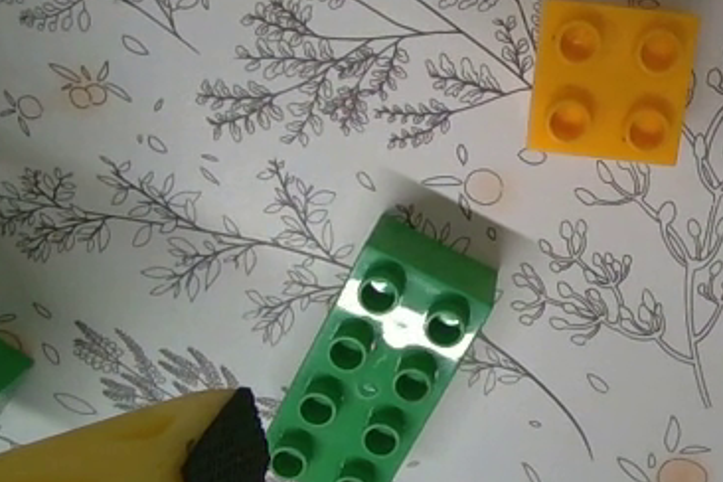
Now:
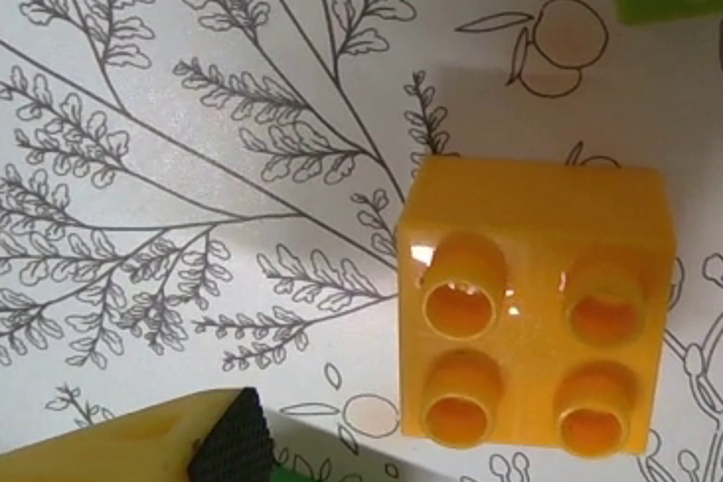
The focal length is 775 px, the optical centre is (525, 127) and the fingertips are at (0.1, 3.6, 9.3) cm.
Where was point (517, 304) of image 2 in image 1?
[607, 51]
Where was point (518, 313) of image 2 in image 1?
[607, 57]
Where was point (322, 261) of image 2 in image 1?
[468, 66]
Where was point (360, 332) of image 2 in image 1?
[485, 120]
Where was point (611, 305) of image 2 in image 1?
[663, 53]
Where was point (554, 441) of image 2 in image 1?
[623, 148]
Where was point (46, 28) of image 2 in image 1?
out of view
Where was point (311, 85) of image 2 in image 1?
out of view
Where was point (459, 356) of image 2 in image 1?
[569, 89]
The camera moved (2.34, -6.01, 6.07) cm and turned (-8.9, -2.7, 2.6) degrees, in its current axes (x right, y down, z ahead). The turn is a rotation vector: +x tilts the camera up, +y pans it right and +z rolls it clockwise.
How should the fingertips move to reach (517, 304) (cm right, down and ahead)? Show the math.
In image 1: (607, 51)
Lens distortion: small
With the camera's turn undone = (607, 51) rotated by (8.9, 2.7, -2.6) degrees = (641, -79)
Disparity in y = -79 − 304 = -383 px
Pixels from centre = -79 − 127 = -206 px
Depth = (focal length × move down − pixels from centre × move ahead) / disparity = (775 × (-6.01) − (-206) × 6.07) / (-383) = (-4657.75 − (-1250.42)) / (-383) = -3407.33 / (-383) = 8.9 cm
Right of the camera = (x − centre x) × depth / focal length = (517 − 525) × 8.9 / 775 = -0.1 cm
Down from the camera = (y − centre y) × depth / focal length = (304 − 127) × 8.9 / 775 = 2.0 cm
Offset = (right, down, depth) − fingertips = (-0.1, 2.0, 8.9) − (0.1, 3.6, 9.3) = (-0.2, -1.6, -0.4) cm
Would the fingertips close on that exact spot? maybe
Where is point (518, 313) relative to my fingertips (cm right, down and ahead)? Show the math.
In image 1: (607, 57)
Lens distortion: small
With the camera's turn undone = (607, 57) rotated by (8.9, 2.7, -2.6) degrees = (641, -73)
Disparity in y = -73 − 313 = -386 px
Pixels from centre = -73 − 127 = -200 px
Depth = (focal length × move down − pixels from centre × move ahead) / disparity = (775 × (-6.01) − (-200) × 6.07) / (-386) = (-4657.75 − (-1214)) / (-386) = -3443.75 / (-386) = 8.9 cm
Right of the camera = (x − centre x) × depth / focal length = (518 − 525) × 8.9 / 775 = -0.1 cm
Down from the camera = (y − centre y) × depth / focal length = (313 − 127) × 8.9 / 775 = 2.1 cm
Offset = (right, down, depth) − fingertips = (-0.1, 2.1, 8.9) − (0.1, 3.6, 9.3) = (-0.2, -1.5, -0.4) cm
Would the fingertips close on that exact spot? maybe
